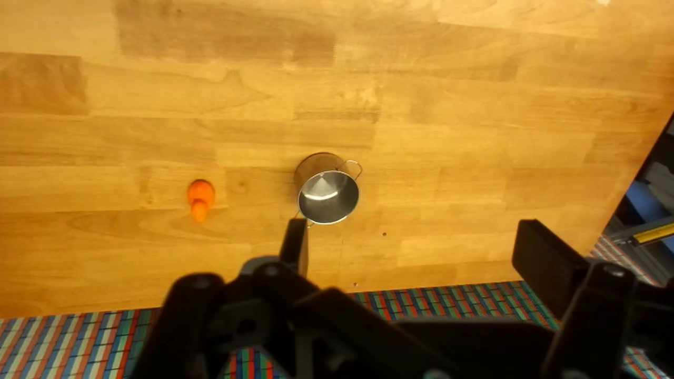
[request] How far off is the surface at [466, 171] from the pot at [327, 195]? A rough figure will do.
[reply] about 26 cm
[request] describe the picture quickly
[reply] A black gripper is over a wooden surface holding a small shiny metal pot and a small orange object, with a striped multicoloured floor covering along the bottom edge.
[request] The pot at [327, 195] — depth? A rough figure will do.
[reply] about 65 cm
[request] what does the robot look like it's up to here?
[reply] It looks like the gripper is over a table, possibly about to pick up the small orange item or the metal pot.
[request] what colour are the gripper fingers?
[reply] Black
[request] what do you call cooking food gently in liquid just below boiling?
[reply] Simmering
